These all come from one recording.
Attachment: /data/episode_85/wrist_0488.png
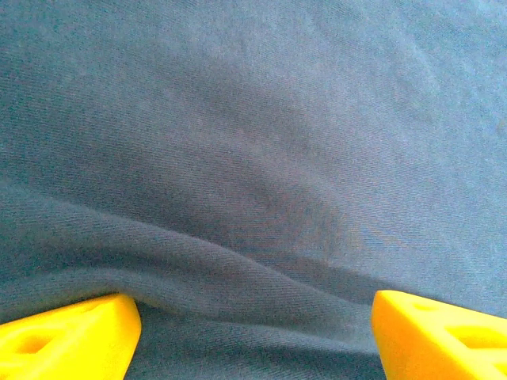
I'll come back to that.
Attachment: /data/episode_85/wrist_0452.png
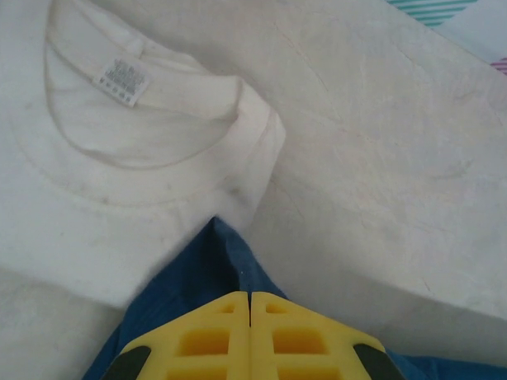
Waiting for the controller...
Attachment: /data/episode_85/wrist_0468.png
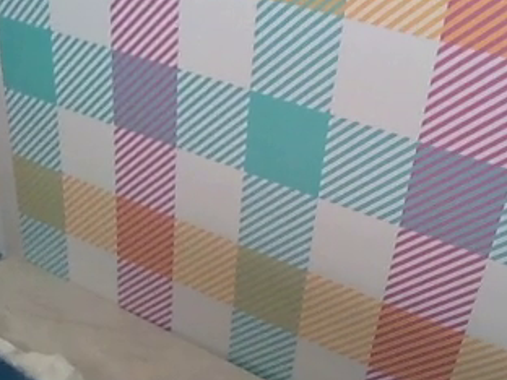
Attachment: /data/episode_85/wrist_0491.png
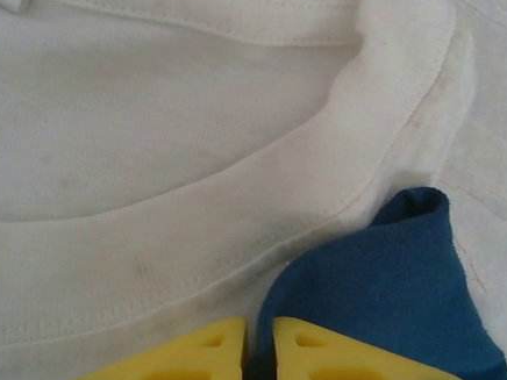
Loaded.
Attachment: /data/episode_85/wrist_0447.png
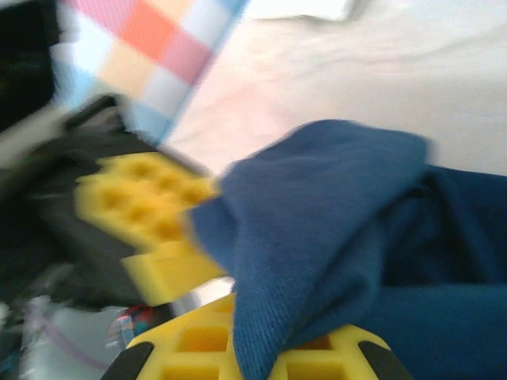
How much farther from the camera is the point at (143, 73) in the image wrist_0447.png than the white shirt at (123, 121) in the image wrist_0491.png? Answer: 54.8 cm.
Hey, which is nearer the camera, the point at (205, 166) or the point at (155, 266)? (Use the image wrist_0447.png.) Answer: The point at (155, 266).
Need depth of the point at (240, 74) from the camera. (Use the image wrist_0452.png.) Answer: 26.2 cm.
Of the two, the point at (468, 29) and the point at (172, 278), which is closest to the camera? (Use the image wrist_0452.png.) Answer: The point at (172, 278).
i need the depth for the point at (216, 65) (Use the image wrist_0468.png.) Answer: 64.4 cm.
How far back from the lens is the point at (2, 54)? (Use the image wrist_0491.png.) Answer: 7.7 cm.
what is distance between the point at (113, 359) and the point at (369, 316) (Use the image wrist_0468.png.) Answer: 31.8 cm.
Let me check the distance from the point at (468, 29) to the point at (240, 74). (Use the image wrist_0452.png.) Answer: 25.0 cm.
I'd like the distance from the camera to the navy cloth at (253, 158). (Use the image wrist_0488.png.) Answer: 11.2 cm.
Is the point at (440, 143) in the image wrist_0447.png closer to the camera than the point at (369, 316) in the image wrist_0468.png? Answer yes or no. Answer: Yes.
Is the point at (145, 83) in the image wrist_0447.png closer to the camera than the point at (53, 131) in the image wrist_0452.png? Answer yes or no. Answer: No.
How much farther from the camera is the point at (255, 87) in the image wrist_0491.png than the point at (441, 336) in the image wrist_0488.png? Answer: 2.5 cm.
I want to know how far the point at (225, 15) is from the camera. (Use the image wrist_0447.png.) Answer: 65.8 cm.
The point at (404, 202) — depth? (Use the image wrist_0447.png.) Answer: 23.0 cm.
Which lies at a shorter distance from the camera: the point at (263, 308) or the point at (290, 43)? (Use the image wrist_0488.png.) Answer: The point at (263, 308).
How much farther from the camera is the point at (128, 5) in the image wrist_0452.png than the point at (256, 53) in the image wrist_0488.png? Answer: 12.2 cm.
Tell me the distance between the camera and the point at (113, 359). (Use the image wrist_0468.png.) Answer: 76.6 cm.
